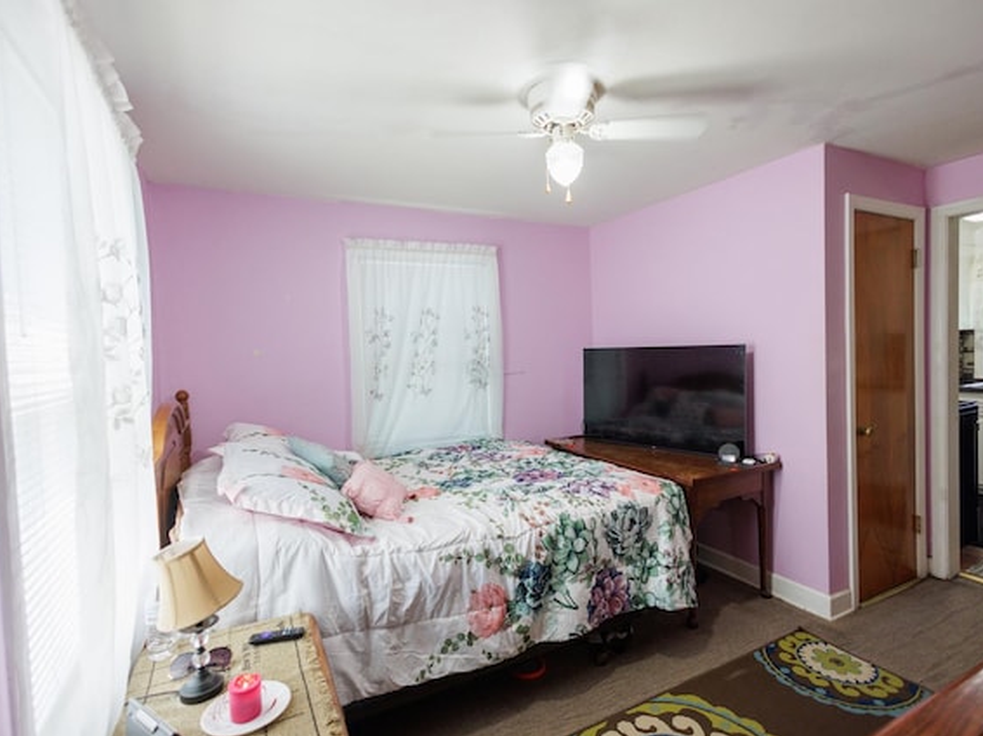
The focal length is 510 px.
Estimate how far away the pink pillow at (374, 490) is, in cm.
213.7
